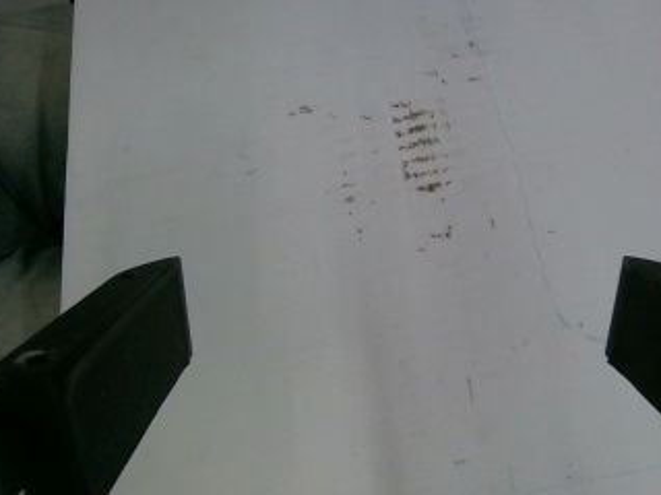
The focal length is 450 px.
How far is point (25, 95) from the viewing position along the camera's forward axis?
45.1cm

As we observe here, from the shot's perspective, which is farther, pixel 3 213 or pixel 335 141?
pixel 3 213

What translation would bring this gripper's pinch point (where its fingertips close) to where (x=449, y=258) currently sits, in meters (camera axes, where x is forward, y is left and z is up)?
(0.172, -0.061, -0.001)

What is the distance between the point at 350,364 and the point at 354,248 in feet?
0.235

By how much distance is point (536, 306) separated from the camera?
0.897 feet

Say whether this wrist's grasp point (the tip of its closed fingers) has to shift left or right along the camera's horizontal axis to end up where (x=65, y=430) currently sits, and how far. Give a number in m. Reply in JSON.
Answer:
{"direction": "left", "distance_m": 0.050}

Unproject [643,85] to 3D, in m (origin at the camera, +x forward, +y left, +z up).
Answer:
(0.319, -0.233, 0.121)

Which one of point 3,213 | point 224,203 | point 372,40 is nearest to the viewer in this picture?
point 224,203

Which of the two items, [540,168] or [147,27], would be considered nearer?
[540,168]

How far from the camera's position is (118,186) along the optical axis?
0.994 feet

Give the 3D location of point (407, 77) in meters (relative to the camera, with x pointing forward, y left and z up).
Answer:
(0.324, -0.057, 0.124)

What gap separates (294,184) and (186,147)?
0.078 metres

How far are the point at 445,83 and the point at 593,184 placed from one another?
0.413 ft

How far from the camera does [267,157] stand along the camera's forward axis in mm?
307

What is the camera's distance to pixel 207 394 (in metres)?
0.264

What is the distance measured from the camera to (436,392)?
26.0 centimetres

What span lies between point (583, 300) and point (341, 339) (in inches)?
6.07

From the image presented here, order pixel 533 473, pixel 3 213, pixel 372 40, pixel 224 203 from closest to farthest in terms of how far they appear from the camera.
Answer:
1. pixel 533 473
2. pixel 224 203
3. pixel 372 40
4. pixel 3 213

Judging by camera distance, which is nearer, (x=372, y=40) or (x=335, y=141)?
(x=335, y=141)

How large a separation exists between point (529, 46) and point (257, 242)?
0.251 m

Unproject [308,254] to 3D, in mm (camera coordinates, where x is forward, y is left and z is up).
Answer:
(287, 13, -5)

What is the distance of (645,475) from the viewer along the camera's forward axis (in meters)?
0.243

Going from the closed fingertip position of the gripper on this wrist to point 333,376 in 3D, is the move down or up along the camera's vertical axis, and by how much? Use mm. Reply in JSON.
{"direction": "down", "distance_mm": 69}

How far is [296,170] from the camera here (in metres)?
0.304

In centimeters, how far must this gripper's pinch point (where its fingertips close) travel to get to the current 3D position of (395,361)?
16.8

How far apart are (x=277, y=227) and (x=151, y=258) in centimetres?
8.1

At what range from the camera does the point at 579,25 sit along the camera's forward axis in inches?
13.22
